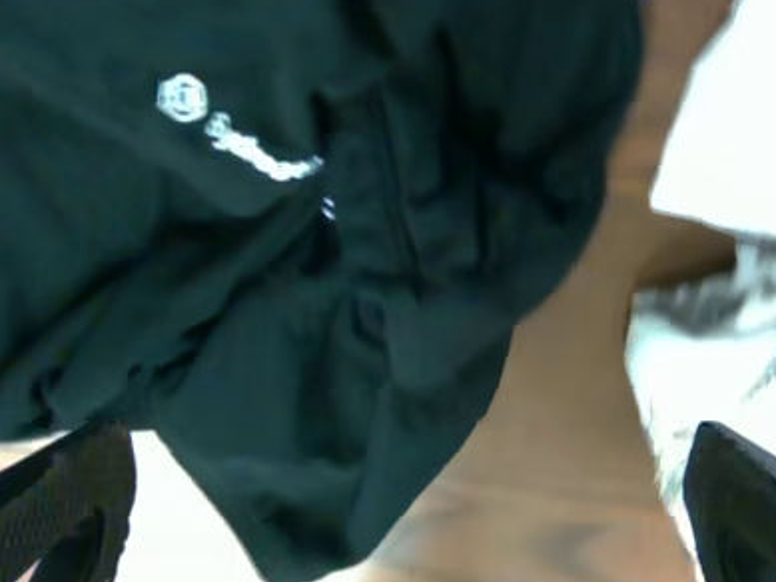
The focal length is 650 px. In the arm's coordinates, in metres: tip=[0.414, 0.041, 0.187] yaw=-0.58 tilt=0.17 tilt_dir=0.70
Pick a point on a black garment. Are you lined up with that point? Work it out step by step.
Black garment: at (52, 268)
Where the gripper would land: (389, 210)
Error right in the picture ≈ -0.152 m
Error up in the picture ≈ -0.034 m
Picture right, in the arm's axes = (cos(yaw), sin(yaw)) = (cos(-0.58), sin(-0.58)) = (0.836, -0.548)
Picture up, in the arm's axes = (-sin(yaw), cos(yaw)) = (0.548, 0.836)
Move = error right × picture right + error up × picture up = -0.152 × (0.836, -0.548) + (-0.034) × (0.548, 0.836) = (-0.146, 0.055) m
Target = tip + move = (0.414, 0.041) + (-0.146, 0.055) = (0.268, 0.096) m
Distance to move = √((-0.146)² + 0.055²) = 0.156 m
Lined up (within 0.02 m)? 0.156 ≥ 0.02, so no
